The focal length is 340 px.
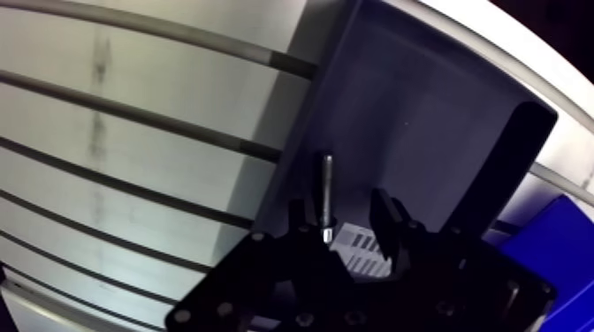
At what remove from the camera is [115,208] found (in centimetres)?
20.3

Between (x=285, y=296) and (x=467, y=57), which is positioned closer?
(x=467, y=57)

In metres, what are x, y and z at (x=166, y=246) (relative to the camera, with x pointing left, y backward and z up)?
(0.080, -0.217, -0.053)

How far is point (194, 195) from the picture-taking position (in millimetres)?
197

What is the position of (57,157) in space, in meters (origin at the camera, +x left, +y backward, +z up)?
(0.150, -0.189, 0.008)

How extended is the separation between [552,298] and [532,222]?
6.08 inches

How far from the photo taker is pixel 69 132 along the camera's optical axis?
177 millimetres

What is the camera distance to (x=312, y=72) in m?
0.164

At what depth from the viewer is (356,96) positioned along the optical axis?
0.160 metres

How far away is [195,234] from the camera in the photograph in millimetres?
211

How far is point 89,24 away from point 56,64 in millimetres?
33

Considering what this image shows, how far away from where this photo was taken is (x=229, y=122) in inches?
6.85

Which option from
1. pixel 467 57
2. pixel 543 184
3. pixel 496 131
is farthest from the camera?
pixel 543 184

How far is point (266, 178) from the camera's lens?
0.191 metres

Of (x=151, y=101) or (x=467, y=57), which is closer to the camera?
(x=467, y=57)

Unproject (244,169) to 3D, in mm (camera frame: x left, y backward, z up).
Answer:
(22, -188, 0)

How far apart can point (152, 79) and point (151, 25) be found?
29mm

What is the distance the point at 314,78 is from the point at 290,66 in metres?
0.021

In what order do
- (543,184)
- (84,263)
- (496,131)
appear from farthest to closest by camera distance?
1. (84,263)
2. (543,184)
3. (496,131)

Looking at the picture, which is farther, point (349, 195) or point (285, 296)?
point (285, 296)

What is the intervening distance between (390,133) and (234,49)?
9.0cm

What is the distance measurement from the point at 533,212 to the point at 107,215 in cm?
30.7

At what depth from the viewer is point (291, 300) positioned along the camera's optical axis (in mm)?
225
